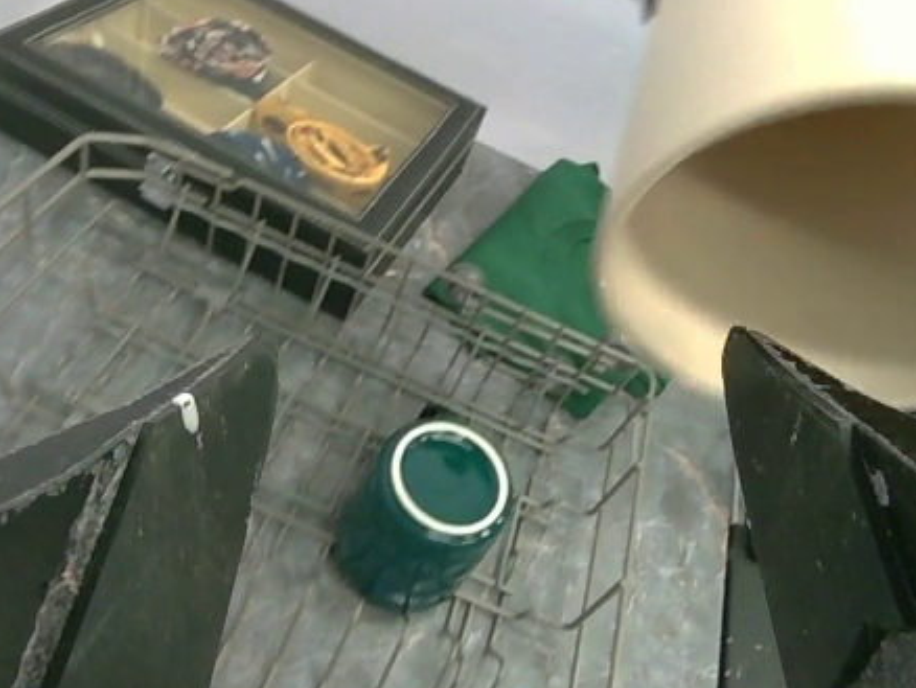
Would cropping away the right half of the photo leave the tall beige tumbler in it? no
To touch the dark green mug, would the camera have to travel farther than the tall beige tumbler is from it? yes
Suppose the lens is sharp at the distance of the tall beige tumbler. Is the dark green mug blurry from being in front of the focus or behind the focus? behind the focus
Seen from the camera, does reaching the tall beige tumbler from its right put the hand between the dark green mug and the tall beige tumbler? no
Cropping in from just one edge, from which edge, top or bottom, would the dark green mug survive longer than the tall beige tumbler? top
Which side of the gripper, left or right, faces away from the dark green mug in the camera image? right
